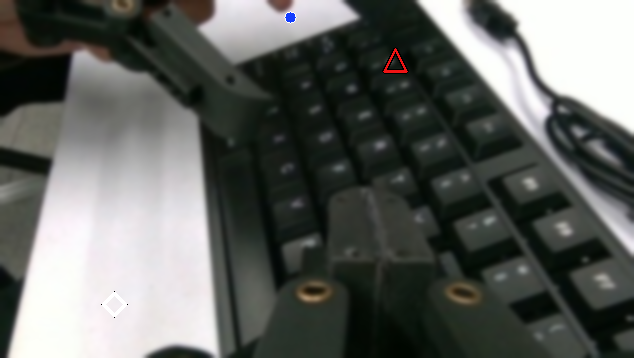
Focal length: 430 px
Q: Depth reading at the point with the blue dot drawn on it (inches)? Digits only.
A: 11.1
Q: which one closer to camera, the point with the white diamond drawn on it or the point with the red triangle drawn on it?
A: point with the white diamond drawn on it
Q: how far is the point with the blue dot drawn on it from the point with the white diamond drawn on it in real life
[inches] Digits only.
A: 7.9
